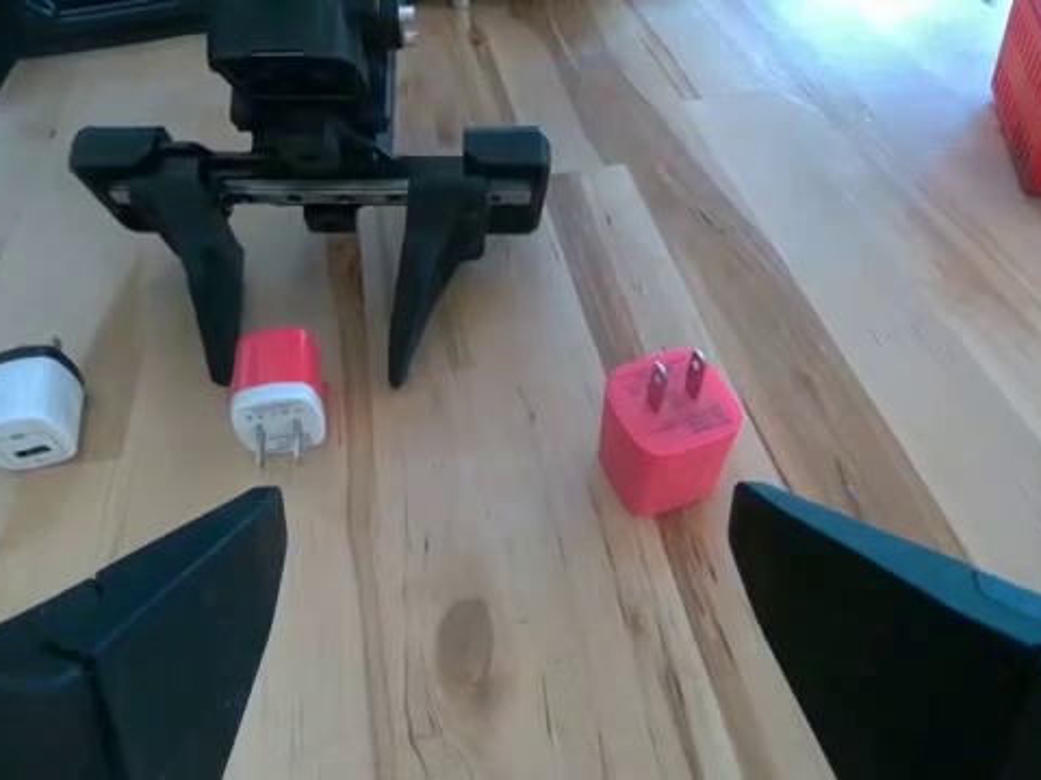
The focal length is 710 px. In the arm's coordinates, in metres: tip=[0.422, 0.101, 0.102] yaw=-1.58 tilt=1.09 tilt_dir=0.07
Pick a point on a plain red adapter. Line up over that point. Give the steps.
Plain red adapter: pixel (671, 432)
Going straight down, the gripper lands at: (554, 720)
Offset right in the image ≈ 0.040 m
Offset up in the image ≈ 0.065 m
Image right, in the arm's axes = (cos(yaw), sin(yaw)) = (cos(-1.58), sin(-1.58)) = (-0.009, -1.000)
Image up, in the arm's axes = (-sin(yaw), cos(yaw)) = (1.000, -0.009)
Move = offset right · image right + offset up · image up = 0.040 · (-0.009, -1.000) + 0.065 · (1.000, -0.009) = (0.065, -0.041) m
Target = tip + move = (0.422, 0.101) + (0.065, -0.041) = (0.487, 0.060) m
Length of the move = √(0.065² + (-0.041)²) = 0.077 m
Lined up before the move (within 0.02 m)? 0.077 ≥ 0.02, so no
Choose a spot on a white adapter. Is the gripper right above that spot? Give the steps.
White adapter: pixel (31, 408)
Going straight down, the gripper lands at: (554, 720)
Offset right in the image ≈ -0.170 m
Offset up in the image ≈ 0.095 m
Image right, in the arm's axes = (cos(yaw), sin(yaw)) = (cos(-1.58), sin(-1.58)) = (-0.009, -1.000)
Image up, in the arm's axes = (-sin(yaw), cos(yaw)) = (1.000, -0.009)
Move = offset right · image right + offset up · image up = -0.170 · (-0.009, -1.000) + 0.095 · (1.000, -0.009) = (0.097, 0.169) m
Target = tip + move = (0.422, 0.101) + (0.097, 0.169) = (0.519, 0.270) m
Length of the move = √(0.097² + 0.169²) = 0.195 m
Lined up (within 0.02 m)? 0.195 ≥ 0.02, so no
